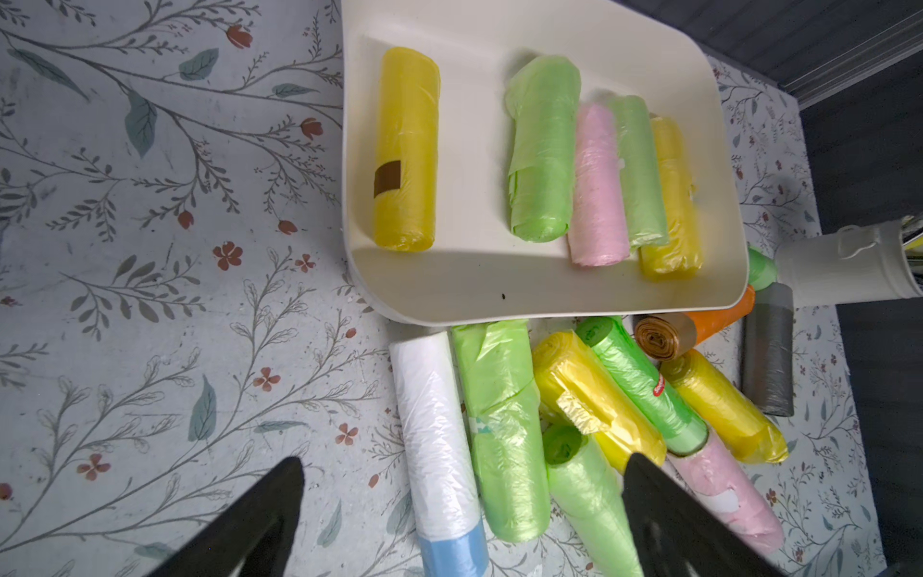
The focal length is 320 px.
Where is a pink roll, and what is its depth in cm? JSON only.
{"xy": [597, 237], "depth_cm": 28.1}
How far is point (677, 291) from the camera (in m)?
0.326
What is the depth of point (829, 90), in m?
0.561
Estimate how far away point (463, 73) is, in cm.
29.6
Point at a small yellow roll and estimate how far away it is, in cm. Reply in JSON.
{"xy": [754, 441], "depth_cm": 32.0}
